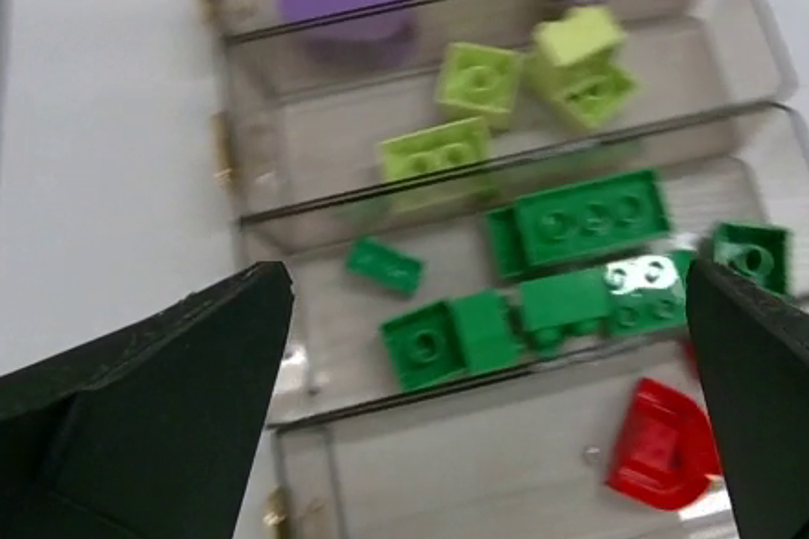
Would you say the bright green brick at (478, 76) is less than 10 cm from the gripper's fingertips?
No.
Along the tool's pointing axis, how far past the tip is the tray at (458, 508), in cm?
0.7 cm.
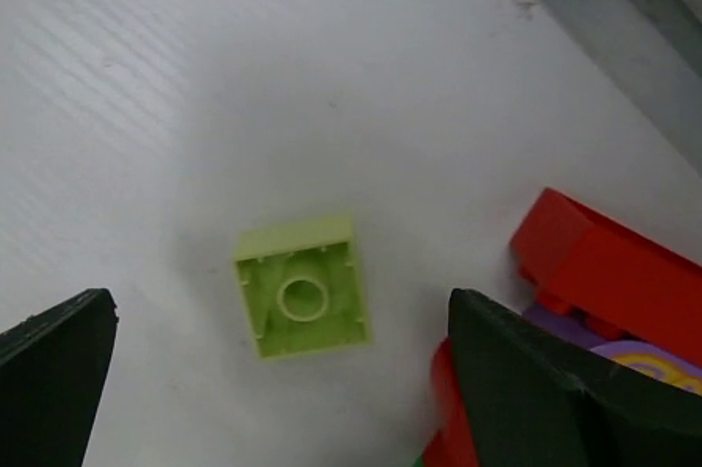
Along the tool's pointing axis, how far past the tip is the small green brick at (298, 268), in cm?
1.1 cm.
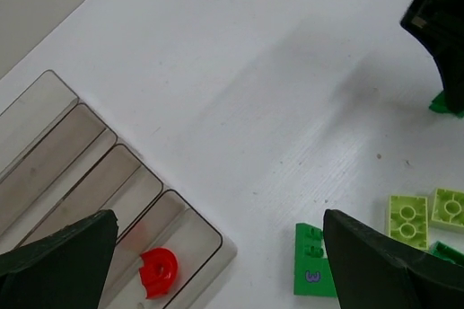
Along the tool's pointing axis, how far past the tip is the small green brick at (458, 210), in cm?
8.7 cm.
